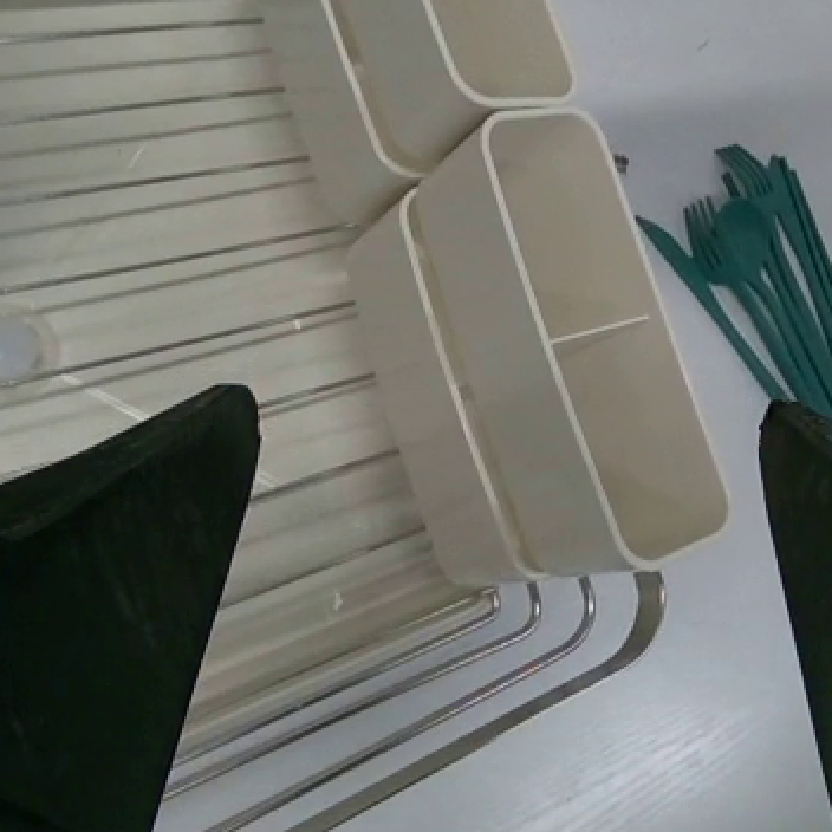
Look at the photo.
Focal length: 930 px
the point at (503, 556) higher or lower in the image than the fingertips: lower
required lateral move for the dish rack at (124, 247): left
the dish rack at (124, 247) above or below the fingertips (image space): above
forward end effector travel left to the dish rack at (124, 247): 16 cm
